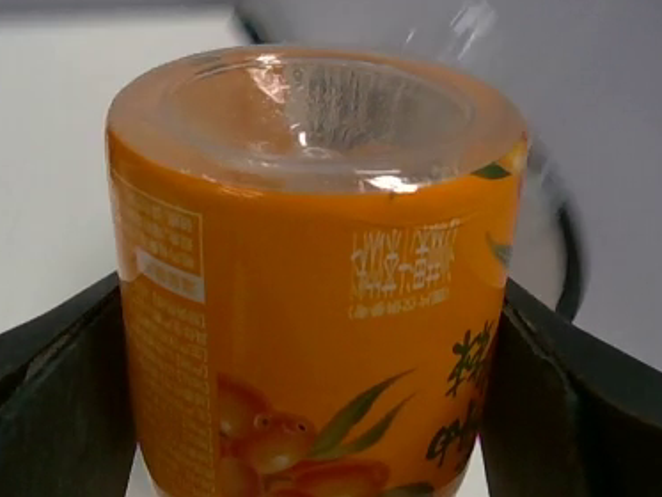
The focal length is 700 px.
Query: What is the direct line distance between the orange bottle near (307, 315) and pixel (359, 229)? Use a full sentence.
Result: The estimated distance from pixel (359, 229) to the orange bottle near (307, 315) is 0.013 metres.
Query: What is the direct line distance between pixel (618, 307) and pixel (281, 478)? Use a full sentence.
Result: The estimated distance from pixel (281, 478) to pixel (618, 307) is 0.465 metres.
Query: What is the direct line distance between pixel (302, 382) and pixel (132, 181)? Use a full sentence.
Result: The estimated distance from pixel (132, 181) to pixel (302, 382) is 0.033 metres.
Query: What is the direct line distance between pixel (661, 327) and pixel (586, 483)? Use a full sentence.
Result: The estimated distance from pixel (586, 483) to pixel (661, 327) is 0.458 metres.
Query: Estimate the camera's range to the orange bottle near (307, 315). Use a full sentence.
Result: The camera is separated from the orange bottle near (307, 315) by 0.084 metres.
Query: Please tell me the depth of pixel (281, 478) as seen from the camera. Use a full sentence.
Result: Seen from the camera, pixel (281, 478) lies at a depth of 0.097 metres.
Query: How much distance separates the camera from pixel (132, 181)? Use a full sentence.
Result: In this image, the depth of pixel (132, 181) is roughly 0.086 metres.
